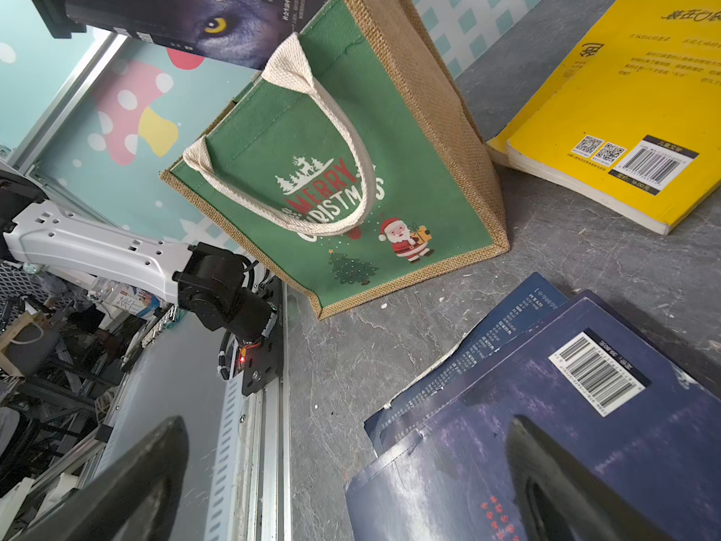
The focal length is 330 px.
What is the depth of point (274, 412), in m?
0.40
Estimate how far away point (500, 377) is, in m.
0.21
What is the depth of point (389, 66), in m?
0.23
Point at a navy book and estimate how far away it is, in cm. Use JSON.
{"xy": [595, 406], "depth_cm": 17.5}
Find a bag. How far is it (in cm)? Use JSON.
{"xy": [298, 179], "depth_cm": 30.1}
